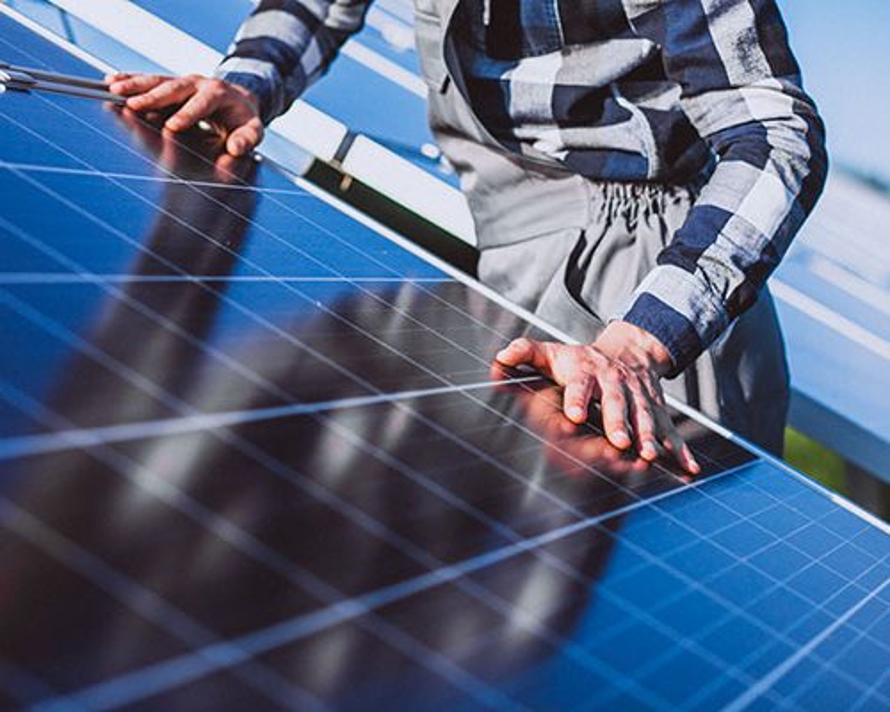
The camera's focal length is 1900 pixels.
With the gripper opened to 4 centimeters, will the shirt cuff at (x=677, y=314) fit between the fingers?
no

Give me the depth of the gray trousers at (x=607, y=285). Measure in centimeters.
198.0 centimeters

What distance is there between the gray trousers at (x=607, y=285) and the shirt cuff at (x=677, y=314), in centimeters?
30.5 centimeters

